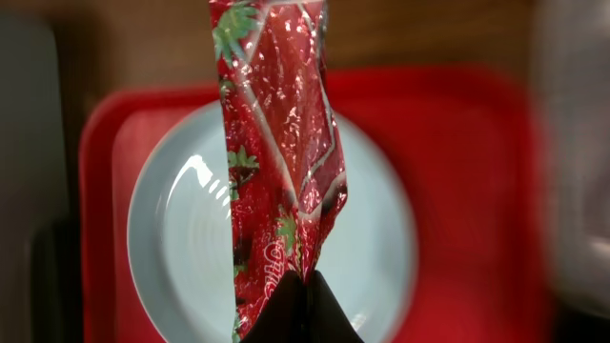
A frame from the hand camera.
Prompt: The plate at (178, 222), left of the hand or right of it? Reply in plain English.
Response: Pretty sure it's left.

Prompt: Would moving the gripper 30 cm in its pointing direction leave it still before the plate at (178, 222)? Write 1 for yes and 0 for no.
Response: 0

